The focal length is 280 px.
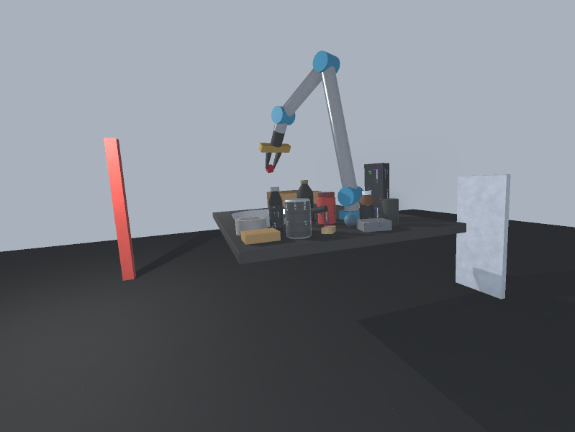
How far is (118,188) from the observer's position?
2.539m

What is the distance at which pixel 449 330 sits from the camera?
59.99 inches

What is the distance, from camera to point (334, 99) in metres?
1.071

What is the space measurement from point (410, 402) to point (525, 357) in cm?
65.2

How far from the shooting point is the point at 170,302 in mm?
2084

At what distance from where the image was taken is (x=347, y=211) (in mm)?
1079

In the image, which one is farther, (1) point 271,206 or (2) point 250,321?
(2) point 250,321

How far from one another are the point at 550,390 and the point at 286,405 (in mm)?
1011

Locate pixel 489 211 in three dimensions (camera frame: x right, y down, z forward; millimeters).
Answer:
(1330, -33, 1864)

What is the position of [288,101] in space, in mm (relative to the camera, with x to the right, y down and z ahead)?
(6, -486, 1194)

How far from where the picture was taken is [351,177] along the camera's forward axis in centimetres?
107.1

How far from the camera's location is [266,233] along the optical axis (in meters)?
0.774

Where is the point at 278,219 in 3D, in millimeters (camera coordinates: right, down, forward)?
(-28, 9, 908)

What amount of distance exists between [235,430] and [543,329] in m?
1.610

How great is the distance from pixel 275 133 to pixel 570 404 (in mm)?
1516

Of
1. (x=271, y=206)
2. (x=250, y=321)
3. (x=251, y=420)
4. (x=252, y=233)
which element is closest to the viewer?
(x=252, y=233)

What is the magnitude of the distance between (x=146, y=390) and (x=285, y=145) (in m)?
1.234

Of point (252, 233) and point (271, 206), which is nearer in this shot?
point (252, 233)

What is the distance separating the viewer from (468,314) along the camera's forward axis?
167.9cm

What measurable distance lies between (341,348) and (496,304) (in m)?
1.115

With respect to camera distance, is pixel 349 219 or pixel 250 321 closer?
pixel 349 219

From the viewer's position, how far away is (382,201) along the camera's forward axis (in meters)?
0.923

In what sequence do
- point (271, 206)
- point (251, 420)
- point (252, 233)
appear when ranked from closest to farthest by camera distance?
point (252, 233) → point (271, 206) → point (251, 420)
